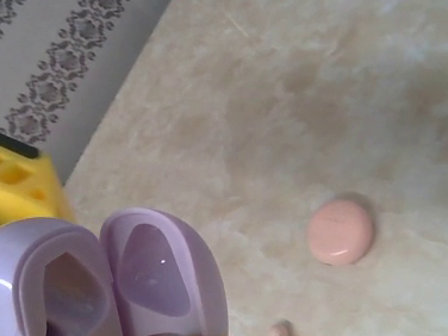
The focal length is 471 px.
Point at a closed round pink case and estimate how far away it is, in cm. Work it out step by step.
Position in the image: (342, 230)
Edge pixels: (306, 238), (375, 224)
Size in pixels = sqrt((375 - 306)^2 + (238 - 224)^2) = 70 px
Real size: about 5.0 cm
Distance from the camera = focal length * real size / size in pixels = 471 * 5.0 / 70 = 33.6 cm
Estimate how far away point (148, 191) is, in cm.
54.8
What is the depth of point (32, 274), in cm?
7.7
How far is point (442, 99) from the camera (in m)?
0.347
